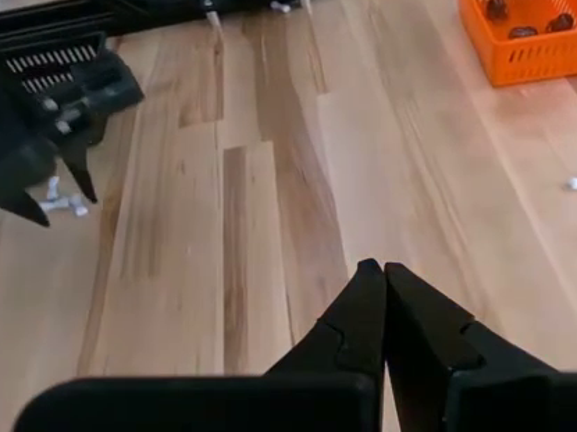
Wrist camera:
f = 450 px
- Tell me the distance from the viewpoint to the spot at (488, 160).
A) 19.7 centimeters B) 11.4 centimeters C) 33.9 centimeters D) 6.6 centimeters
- C) 33.9 centimeters
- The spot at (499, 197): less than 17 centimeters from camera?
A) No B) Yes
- A) No
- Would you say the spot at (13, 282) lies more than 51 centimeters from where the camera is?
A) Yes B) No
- B) No
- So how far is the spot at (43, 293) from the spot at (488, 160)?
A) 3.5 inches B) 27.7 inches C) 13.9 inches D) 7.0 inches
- C) 13.9 inches
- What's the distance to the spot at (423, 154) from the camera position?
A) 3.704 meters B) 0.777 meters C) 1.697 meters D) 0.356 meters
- D) 0.356 meters
